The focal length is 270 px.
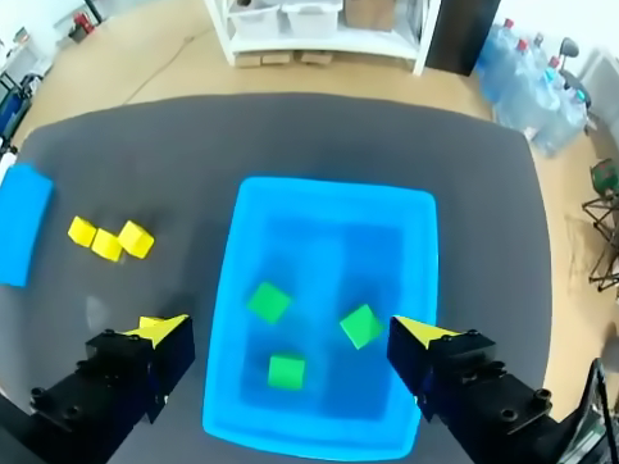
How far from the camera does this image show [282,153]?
320 millimetres

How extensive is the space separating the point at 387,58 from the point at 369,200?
1490 mm

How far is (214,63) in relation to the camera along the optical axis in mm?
1375

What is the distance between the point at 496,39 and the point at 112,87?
2581mm

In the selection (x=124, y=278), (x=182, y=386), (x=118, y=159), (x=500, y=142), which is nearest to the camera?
(x=182, y=386)

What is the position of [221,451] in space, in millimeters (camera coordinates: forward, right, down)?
(217, -96, 248)

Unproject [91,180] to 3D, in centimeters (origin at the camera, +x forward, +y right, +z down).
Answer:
(33.9, -36.3, -8.5)

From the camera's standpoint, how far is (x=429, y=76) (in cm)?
123.2

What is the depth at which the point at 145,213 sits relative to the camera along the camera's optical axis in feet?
1.020

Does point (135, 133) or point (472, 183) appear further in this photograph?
point (135, 133)

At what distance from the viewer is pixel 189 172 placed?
12.73 inches

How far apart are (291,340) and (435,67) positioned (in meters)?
1.621

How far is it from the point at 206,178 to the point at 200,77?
1.450 metres

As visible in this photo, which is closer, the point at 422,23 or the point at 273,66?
the point at 422,23

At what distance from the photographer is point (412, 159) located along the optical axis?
0.307 metres

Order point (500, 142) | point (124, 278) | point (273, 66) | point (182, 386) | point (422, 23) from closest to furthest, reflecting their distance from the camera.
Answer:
1. point (182, 386)
2. point (124, 278)
3. point (500, 142)
4. point (422, 23)
5. point (273, 66)

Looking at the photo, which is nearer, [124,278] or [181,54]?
[124,278]

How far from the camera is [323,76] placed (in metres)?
1.269

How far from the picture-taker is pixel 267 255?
276mm

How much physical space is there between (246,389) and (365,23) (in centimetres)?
160.1

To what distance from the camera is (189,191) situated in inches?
12.38

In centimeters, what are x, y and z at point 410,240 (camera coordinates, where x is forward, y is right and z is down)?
(25.8, 10.1, 0.9)

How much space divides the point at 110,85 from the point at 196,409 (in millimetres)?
2330
